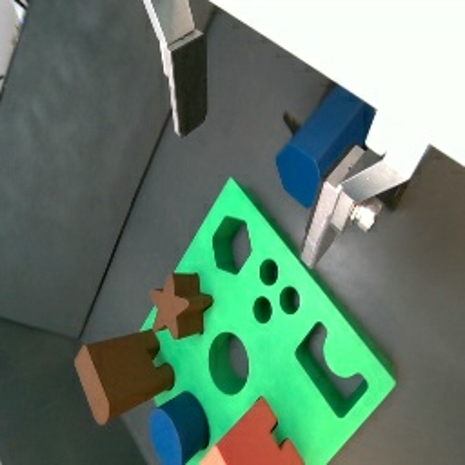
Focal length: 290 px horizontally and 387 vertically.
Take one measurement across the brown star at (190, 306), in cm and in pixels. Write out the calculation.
Physical size ≈ 6.0 cm
Opposite edges: (157, 306), (209, 306)
Apparent size = 209 - 157 = 52 px
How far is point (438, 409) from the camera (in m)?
0.272
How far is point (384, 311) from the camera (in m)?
0.299
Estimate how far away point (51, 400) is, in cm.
43.1
